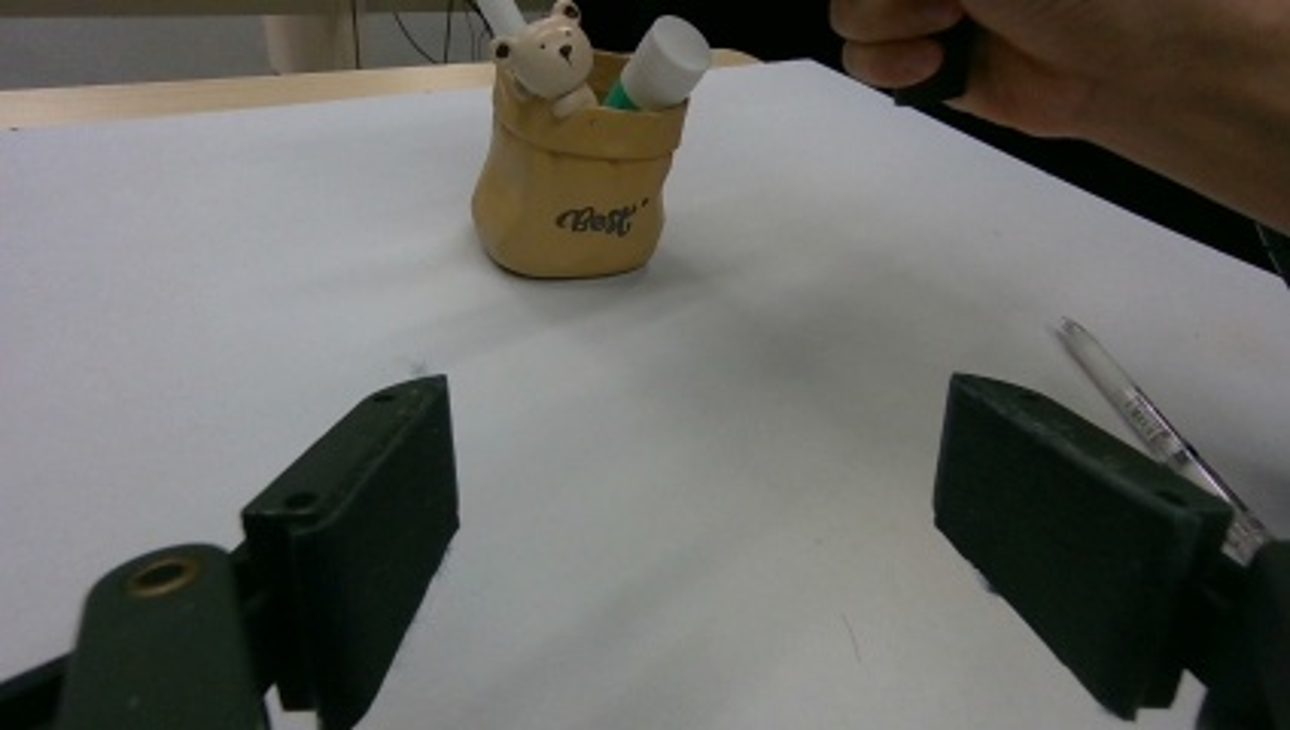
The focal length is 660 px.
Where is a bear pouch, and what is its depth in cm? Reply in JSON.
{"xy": [567, 202], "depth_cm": 25.5}
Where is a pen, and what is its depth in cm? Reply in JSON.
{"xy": [1166, 445], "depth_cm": 26.6}
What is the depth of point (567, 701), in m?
0.156
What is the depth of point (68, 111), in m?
0.352
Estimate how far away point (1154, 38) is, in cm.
19.3
